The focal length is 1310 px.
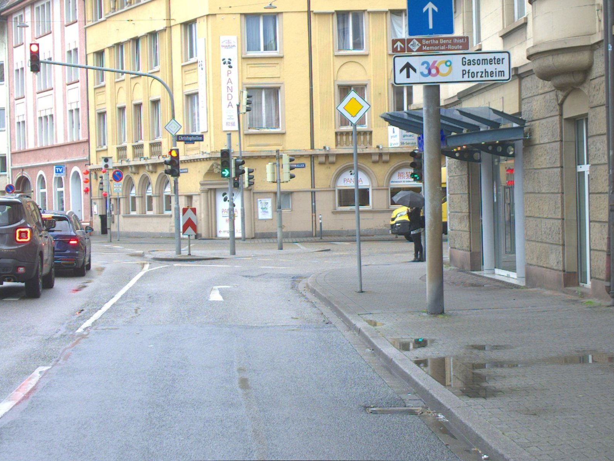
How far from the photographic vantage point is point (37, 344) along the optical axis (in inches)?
565

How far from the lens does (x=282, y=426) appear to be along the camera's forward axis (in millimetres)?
9563

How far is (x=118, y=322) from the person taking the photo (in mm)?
16975

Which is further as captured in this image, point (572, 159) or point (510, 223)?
point (510, 223)

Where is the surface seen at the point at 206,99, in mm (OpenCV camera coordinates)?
(-4515, -5850, 59201)

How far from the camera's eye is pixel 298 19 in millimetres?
57062

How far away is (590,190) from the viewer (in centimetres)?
1957

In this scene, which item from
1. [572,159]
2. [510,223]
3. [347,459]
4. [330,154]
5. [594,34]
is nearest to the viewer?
[347,459]

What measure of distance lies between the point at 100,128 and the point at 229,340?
5772 centimetres

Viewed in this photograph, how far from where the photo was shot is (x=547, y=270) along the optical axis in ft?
69.9

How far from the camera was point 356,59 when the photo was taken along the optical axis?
5707cm

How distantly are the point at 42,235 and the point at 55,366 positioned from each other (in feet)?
28.1

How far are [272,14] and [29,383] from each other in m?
47.1

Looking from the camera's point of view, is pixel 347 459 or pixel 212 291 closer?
pixel 347 459

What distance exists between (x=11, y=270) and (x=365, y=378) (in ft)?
32.3

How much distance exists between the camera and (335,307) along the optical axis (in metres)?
19.7

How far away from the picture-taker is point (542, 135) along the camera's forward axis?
2144cm

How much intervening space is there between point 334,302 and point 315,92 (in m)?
37.4

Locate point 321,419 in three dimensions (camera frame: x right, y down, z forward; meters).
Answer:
(0.11, 1.40, 9.86)

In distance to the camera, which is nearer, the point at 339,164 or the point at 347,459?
the point at 347,459

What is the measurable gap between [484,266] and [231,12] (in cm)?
3248

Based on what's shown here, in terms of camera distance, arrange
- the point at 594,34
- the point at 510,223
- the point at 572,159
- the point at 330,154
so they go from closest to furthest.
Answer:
the point at 594,34 < the point at 572,159 < the point at 510,223 < the point at 330,154

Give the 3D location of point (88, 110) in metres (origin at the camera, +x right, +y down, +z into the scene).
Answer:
(-12.23, -6.68, 73.52)
